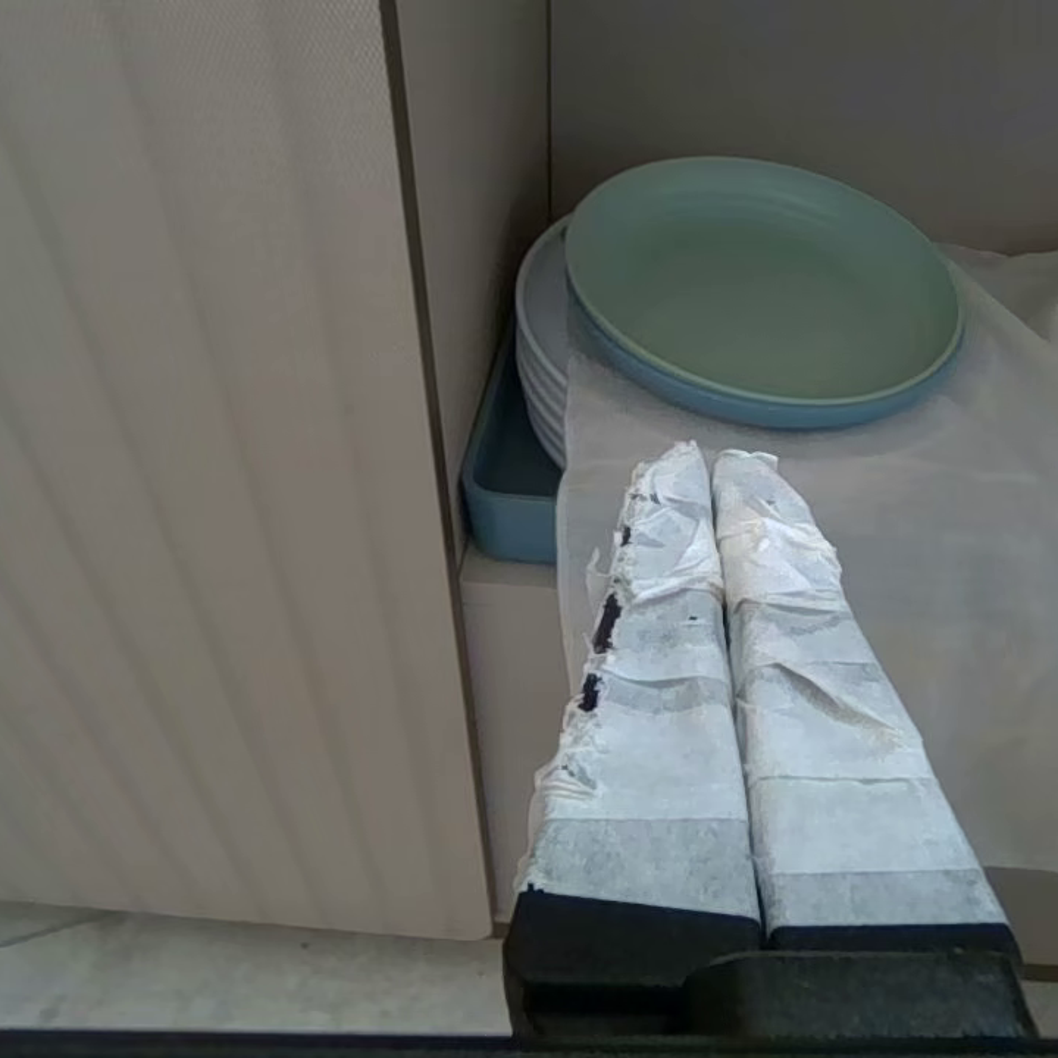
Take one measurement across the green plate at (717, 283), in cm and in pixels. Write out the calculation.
Actual size ≈ 18.6 cm
Edges: (565, 248), (961, 340)
Size in pixels = √((961 - 565)² + (340 - 248)²) = 407 px
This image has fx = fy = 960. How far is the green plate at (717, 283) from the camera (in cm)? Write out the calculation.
Depth = focal length · actual size / size in pixels = 960 · 18.6 / 407 = 43.9 cm
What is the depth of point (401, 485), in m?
0.341
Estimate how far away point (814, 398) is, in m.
0.409
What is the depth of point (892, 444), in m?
0.402
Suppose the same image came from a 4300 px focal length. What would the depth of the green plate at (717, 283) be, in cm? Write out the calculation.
Depth = focal length · actual size / size in pixels = 4300 · 18.6 / 407 = 196.5 cm
